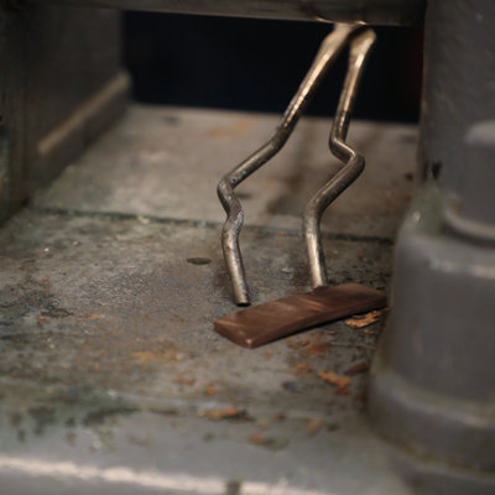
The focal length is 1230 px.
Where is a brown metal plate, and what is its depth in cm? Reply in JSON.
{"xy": [297, 313], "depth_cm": 34.9}
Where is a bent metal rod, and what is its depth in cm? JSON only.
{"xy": [279, 144], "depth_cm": 40.9}
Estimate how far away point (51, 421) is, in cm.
31.3
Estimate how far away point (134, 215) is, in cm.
43.1
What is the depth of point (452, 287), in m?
0.291
